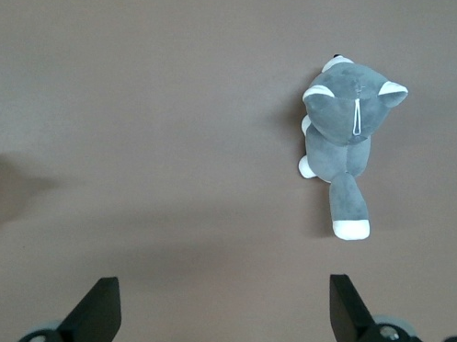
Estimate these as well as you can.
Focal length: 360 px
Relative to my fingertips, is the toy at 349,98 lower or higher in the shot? higher
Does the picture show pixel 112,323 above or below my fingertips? below
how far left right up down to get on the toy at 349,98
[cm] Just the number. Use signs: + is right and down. 14.7, -9.3
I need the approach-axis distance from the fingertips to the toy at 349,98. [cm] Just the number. 31.7
